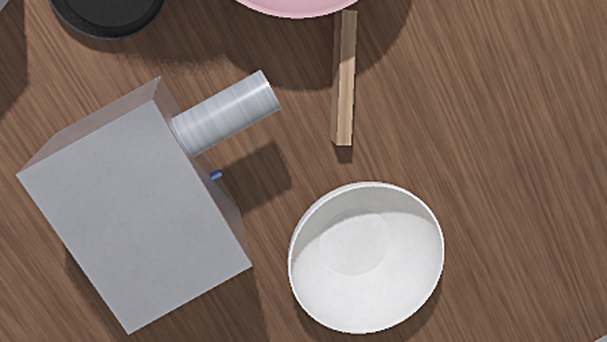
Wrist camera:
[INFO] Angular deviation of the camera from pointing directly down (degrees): 19
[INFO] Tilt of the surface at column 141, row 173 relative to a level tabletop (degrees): 0
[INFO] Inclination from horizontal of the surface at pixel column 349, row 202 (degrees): 30
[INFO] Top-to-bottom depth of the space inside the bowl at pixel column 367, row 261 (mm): 32
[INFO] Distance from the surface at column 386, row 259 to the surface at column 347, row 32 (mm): 168
